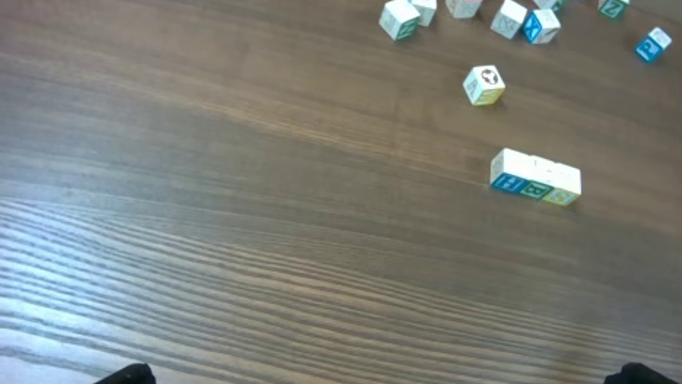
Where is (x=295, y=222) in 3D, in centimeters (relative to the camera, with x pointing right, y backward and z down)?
(-3.9, -42.2, 2.7)

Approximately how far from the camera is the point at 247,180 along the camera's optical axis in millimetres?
432

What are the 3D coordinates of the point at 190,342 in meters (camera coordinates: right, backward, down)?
(-0.112, -0.362, 0.113)

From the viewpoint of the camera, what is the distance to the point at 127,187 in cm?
41.0

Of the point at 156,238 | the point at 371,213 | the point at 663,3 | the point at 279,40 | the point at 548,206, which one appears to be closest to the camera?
the point at 156,238

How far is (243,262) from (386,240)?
0.415 ft

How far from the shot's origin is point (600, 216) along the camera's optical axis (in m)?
0.491

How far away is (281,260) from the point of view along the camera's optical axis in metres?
0.404

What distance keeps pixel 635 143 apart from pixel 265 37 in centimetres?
45.3

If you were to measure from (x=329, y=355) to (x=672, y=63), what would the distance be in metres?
0.637

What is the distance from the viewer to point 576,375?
0.402m

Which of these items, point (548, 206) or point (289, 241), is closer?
point (289, 241)

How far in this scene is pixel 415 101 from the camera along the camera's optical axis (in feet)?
1.684

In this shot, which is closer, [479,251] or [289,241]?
[289,241]

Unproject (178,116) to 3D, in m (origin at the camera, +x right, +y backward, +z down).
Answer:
(-0.145, -0.451, -0.068)

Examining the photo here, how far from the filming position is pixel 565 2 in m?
0.653

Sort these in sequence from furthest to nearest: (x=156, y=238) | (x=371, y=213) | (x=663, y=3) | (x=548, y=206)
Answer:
(x=663, y=3)
(x=548, y=206)
(x=371, y=213)
(x=156, y=238)

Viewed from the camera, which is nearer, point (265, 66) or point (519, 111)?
point (265, 66)

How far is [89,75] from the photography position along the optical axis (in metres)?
0.453

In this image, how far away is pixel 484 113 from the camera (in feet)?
1.722

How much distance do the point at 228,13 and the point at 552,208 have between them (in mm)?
397

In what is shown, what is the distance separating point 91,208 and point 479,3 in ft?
1.566

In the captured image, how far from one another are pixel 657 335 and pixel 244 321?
1.312 feet
